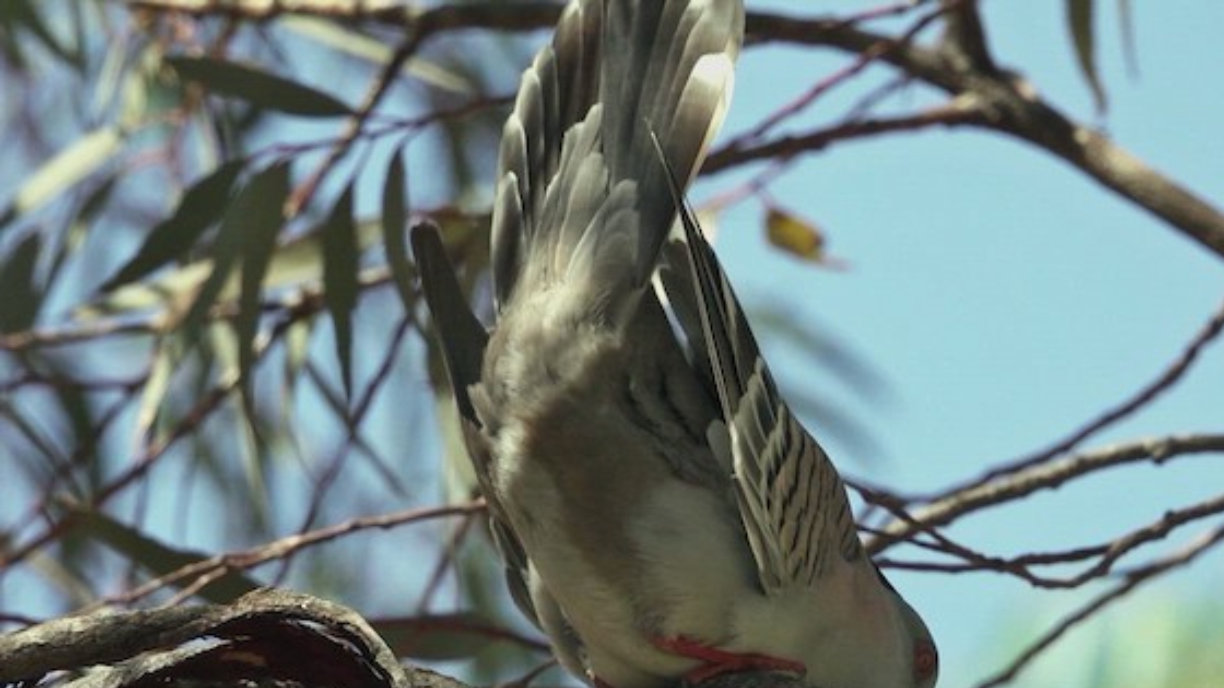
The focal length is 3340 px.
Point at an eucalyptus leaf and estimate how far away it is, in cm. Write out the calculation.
Pixel: (342, 278)
Edge pixels: (346, 184), (346, 398)
Span in pixels = 398 - 184 = 214 px
True span ~ 8.4 cm
Distance from the camera = focal length * true span / span in pixels = 3340 * 8.4 / 214 = 131.1 cm
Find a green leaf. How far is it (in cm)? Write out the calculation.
Pixel: (254, 254)
Edge pixels: (250, 411), (263, 171)
Span in pixels = sqrt((263 - 250)**2 + (411 - 171)**2) = 240 px
True span ~ 9.6 cm
Distance from the camera = focal length * true span / span in pixels = 3340 * 9.6 / 240 = 133.6 cm
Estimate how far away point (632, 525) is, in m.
1.044
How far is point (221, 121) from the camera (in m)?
1.603
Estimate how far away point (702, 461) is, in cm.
105.5
